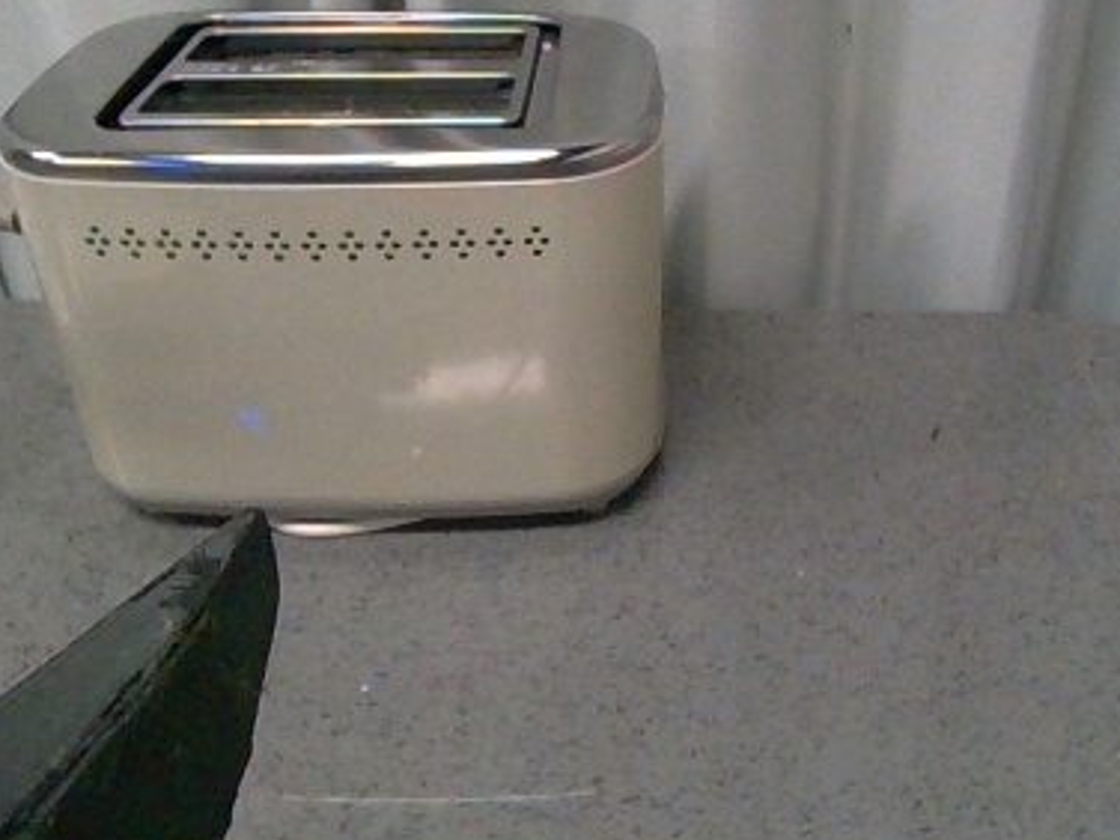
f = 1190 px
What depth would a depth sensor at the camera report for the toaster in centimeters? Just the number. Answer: 42.4
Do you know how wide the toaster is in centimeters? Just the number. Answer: 23.4
